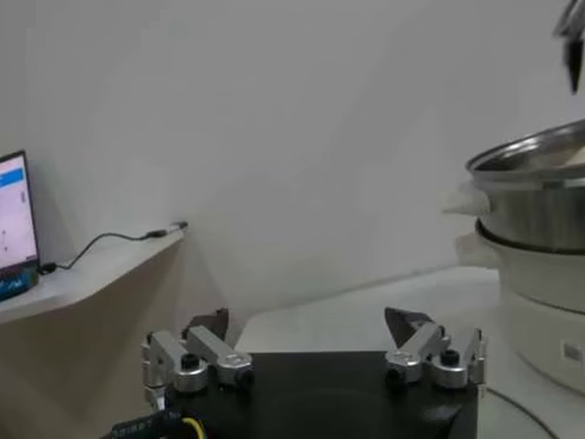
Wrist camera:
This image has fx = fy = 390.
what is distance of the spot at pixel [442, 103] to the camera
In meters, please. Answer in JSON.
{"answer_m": 0.680}
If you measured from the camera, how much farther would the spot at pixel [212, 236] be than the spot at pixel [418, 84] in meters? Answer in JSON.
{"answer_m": 0.102}
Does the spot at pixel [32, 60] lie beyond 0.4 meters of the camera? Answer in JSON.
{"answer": true}
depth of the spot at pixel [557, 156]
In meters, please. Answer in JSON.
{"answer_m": 0.492}
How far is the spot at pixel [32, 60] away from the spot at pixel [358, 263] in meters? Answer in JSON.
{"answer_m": 0.742}
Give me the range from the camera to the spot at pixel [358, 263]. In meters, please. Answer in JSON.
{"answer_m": 0.759}
